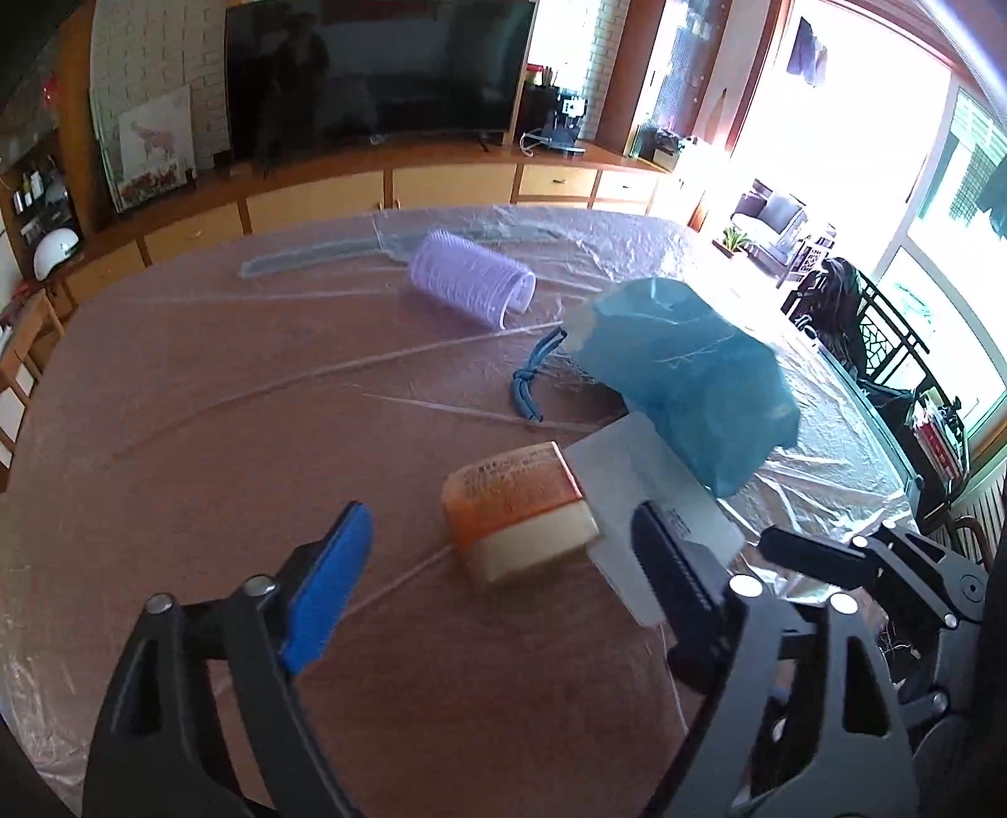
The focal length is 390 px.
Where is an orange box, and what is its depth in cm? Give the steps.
Position in the image: (518, 513)
Edge pixels: (449, 538), (579, 488)
Span in the image = √((579 - 449)² + (538 - 488)²) = 139 px
Real span ≈ 4.1 cm
Distance from the camera = focal length · real span / span in the image = 390 · 4.1 / 139 = 11.5 cm
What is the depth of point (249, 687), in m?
0.041
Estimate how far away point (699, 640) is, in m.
0.062
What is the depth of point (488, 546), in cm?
10.3
